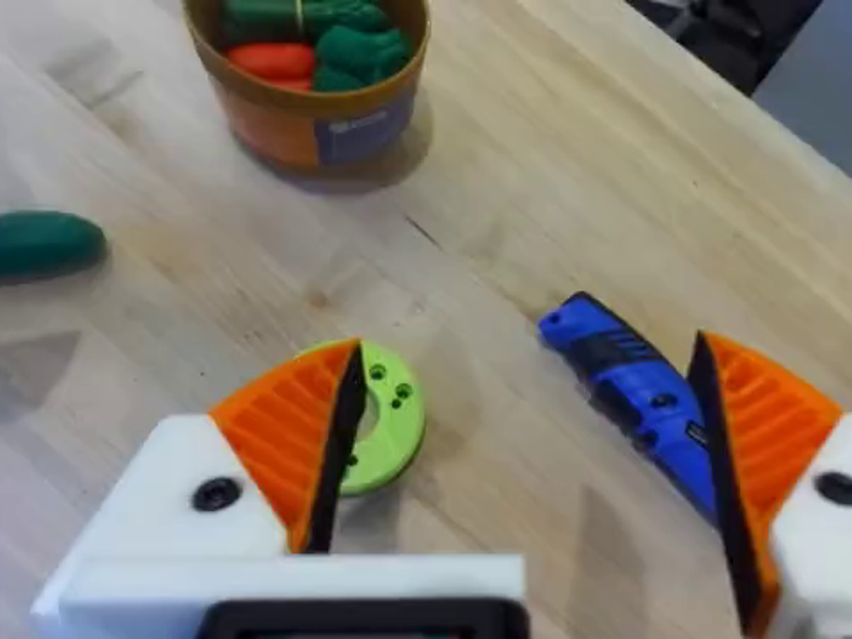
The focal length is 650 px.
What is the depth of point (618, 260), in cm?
47.8
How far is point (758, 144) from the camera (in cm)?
56.1
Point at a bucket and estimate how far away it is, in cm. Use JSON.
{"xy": [309, 71], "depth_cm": 40.5}
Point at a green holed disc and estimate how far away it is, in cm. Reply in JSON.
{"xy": [380, 418], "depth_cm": 37.1}
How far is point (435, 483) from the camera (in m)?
0.382
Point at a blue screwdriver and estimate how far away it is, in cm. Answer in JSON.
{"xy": [638, 384], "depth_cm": 39.7}
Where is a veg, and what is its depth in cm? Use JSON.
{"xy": [16, 247], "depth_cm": 35.5}
